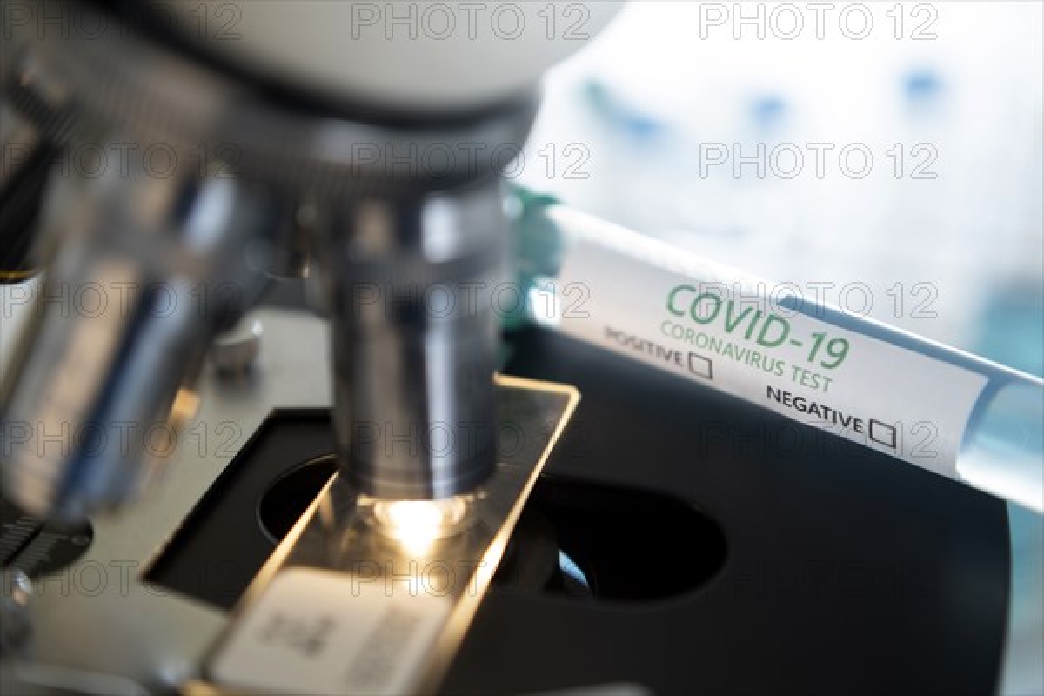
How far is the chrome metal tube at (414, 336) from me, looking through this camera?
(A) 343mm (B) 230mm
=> B
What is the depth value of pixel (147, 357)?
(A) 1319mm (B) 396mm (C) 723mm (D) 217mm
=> D
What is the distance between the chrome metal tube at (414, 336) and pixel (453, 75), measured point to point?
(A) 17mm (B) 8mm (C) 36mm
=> C
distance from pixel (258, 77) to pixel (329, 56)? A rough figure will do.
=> 8mm.
